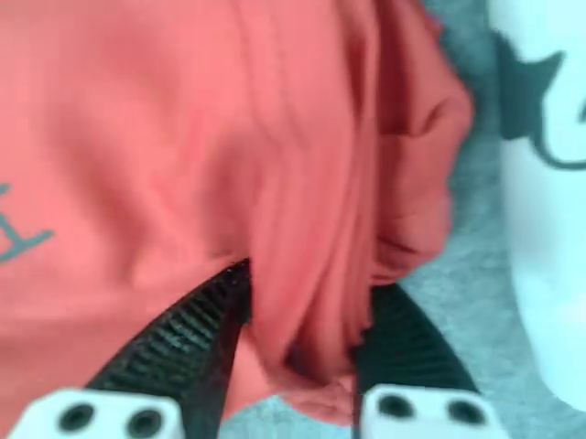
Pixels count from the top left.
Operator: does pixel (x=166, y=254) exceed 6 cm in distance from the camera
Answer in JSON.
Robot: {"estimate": true}
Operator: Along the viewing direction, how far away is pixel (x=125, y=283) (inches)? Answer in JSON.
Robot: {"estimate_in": 4.8}
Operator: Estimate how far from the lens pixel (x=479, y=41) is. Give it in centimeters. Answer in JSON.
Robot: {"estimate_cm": 8.6}
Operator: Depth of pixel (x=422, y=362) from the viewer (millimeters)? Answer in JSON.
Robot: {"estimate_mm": 90}
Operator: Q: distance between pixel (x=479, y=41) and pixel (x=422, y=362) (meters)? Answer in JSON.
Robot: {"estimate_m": 0.069}
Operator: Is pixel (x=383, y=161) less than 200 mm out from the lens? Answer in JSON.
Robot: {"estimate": true}
